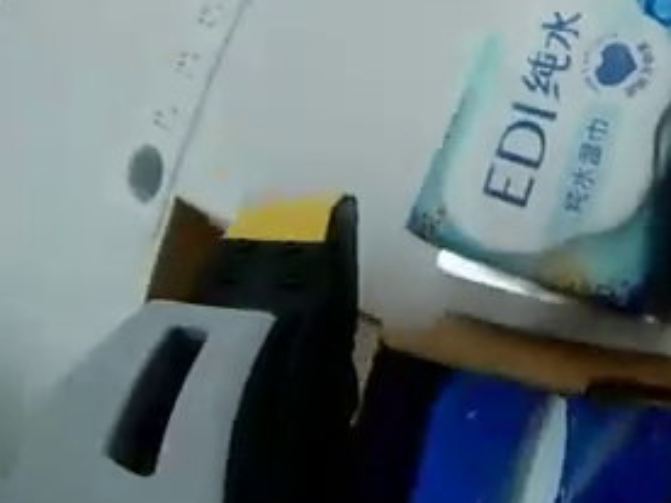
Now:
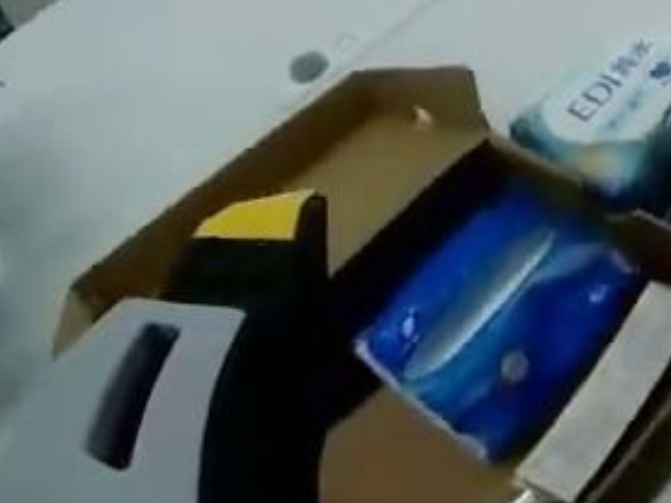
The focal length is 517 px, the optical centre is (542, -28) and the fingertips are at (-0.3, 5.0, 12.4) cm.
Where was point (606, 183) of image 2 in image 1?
[600, 294]
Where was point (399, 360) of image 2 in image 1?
out of view
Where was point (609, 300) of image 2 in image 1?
out of view
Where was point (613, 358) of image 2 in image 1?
out of view
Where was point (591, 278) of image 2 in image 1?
[646, 455]
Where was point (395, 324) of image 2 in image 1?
out of view
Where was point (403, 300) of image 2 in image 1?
out of view
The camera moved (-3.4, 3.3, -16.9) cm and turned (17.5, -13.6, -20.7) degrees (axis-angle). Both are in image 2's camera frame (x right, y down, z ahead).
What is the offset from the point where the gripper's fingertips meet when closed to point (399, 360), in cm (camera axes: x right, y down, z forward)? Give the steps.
Same point in image 1: out of view, so can't triangulate
Depth by eye: about 18.5 cm
Right of the camera: about -6.7 cm
Down from the camera: about 18.3 cm
Offset = (right, down, depth) - fingertips = (-6.7, 18.3, 18.5) - (-0.3, 5.0, 12.4) = (-6.4, 13.3, 6.1) cm
Between the fingers? no
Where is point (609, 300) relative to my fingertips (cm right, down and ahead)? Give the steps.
Same point in image 1: out of view, so can't triangulate
Depth by eye: about 22.4 cm
Right of the camera: about 3.4 cm
Down from the camera: about 16.8 cm
Offset = (right, down, depth) - fingertips = (3.4, 16.8, 22.4) - (-0.3, 5.0, 12.4) = (3.7, 11.8, 10.0) cm
Between the fingers? no
